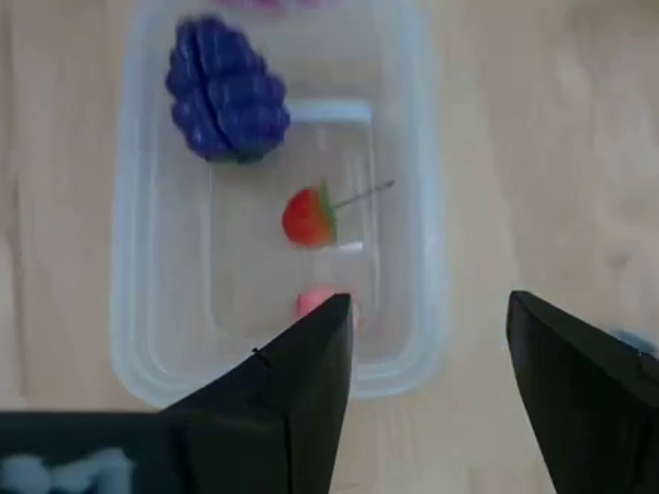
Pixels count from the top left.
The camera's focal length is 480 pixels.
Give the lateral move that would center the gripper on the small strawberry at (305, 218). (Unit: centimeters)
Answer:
4.6 to the left
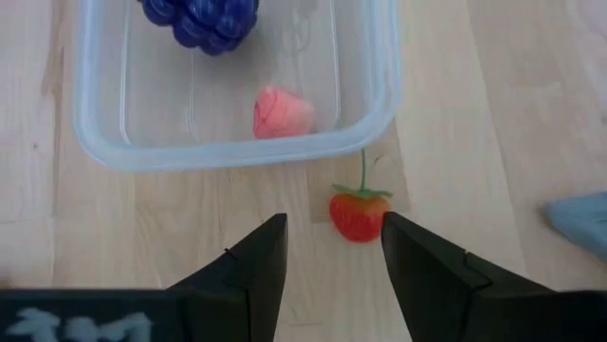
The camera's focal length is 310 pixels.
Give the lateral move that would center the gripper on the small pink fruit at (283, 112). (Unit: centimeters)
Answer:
2.0 to the left
